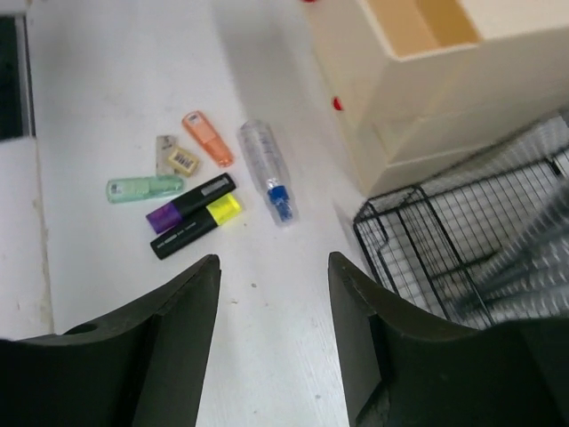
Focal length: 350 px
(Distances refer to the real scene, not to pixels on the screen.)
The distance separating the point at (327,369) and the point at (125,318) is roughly 31.8 cm.
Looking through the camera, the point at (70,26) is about 48.3 cm away.
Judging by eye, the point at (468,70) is 23.0 cm from the camera.
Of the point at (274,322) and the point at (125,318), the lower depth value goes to the point at (125,318).
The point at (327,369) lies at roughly 35.9 cm from the camera.
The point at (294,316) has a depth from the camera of 37.5 cm.
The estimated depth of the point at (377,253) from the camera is 40.4 cm.
